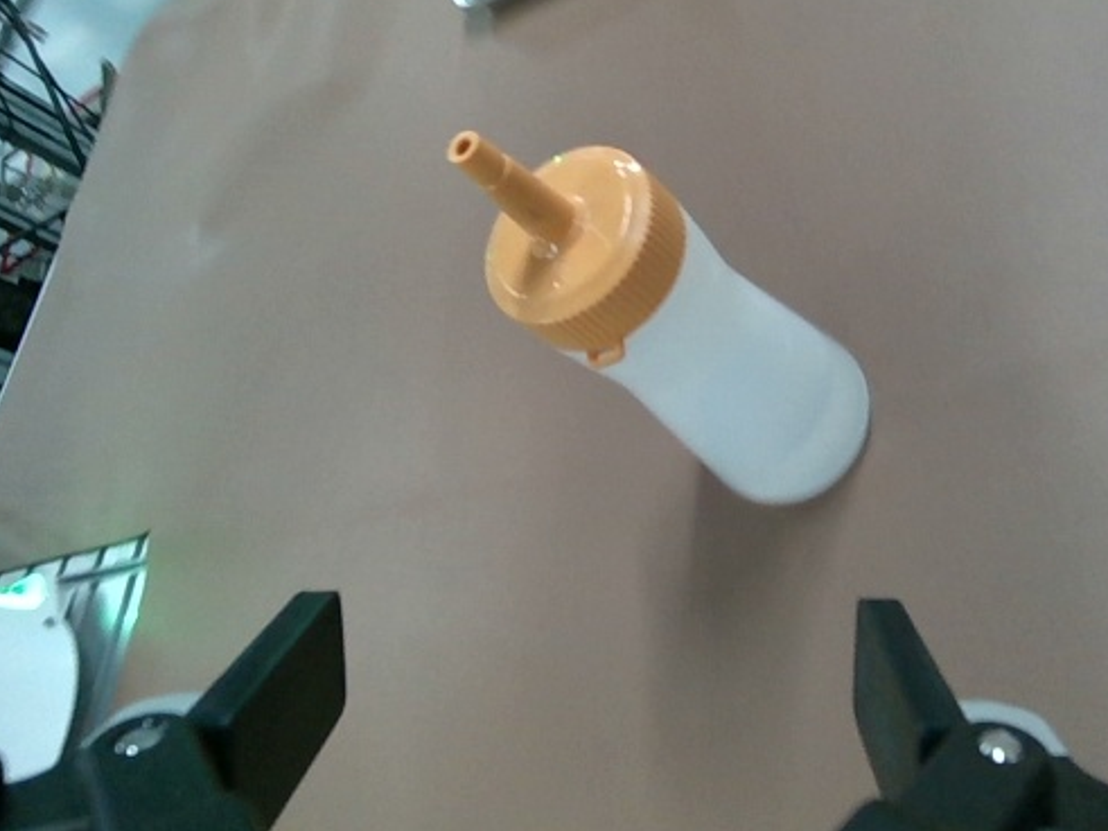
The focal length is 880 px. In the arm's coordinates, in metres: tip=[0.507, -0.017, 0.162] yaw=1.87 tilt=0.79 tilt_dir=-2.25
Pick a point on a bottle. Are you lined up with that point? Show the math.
Bottle: at (601, 265)
Where the gripper would land if it went straight down: (874, 686)
Gap right in the image: about -0.008 m
Gap up in the image: about 0.083 m
Image right, in the arm's axes = (cos(yaw), sin(yaw)) = (cos(1.87), sin(1.87)) = (-0.295, 0.956)
Image up, in the arm's axes = (-sin(yaw), cos(yaw)) = (-0.956, -0.295)
Move = gap right * image right + gap up * image up = -0.008 * (-0.295, 0.956) + 0.083 * (-0.956, -0.295) = (-0.077, -0.032) m
Target = tip + move = (0.507, -0.017) + (-0.077, -0.032) = (0.430, -0.049) m
Distance to move = sqrt((-0.077)^2 + (-0.032)^2) = 0.083 m
Lined up (within 0.02 m)? 0.083 >= 0.02, so no
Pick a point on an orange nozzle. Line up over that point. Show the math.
Orange nozzle: at (547, 213)
Where the gripper would land if it went straight down: (874, 686)
Gap right in the image: about -0.018 m
Gap up in the image: about 0.097 m
Image right, in the arm's axes = (cos(yaw), sin(yaw)) = (cos(1.87), sin(1.87)) = (-0.295, 0.956)
Image up, in the arm's axes = (-sin(yaw), cos(yaw)) = (-0.956, -0.295)
Move = gap right * image right + gap up * image up = -0.018 * (-0.295, 0.956) + 0.097 * (-0.956, -0.295) = (-0.087, -0.046) m
Target = tip + move = (0.507, -0.017) + (-0.087, -0.046) = (0.420, -0.063) m
Distance to move = sqrt((-0.087)^2 + (-0.046)^2) = 0.098 m
Lined up before the move (within 0.02 m)? 0.098 >= 0.02, so no
